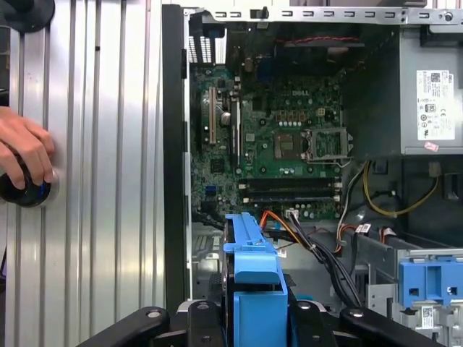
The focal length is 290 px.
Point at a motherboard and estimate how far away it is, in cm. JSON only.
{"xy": [270, 148], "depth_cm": 45.2}
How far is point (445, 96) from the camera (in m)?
0.316
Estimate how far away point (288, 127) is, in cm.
45.2
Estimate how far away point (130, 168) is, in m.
0.464
